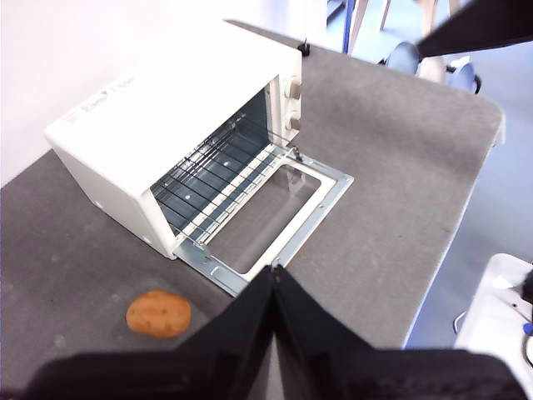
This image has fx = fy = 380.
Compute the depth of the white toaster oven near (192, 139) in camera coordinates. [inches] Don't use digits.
Twenty inches

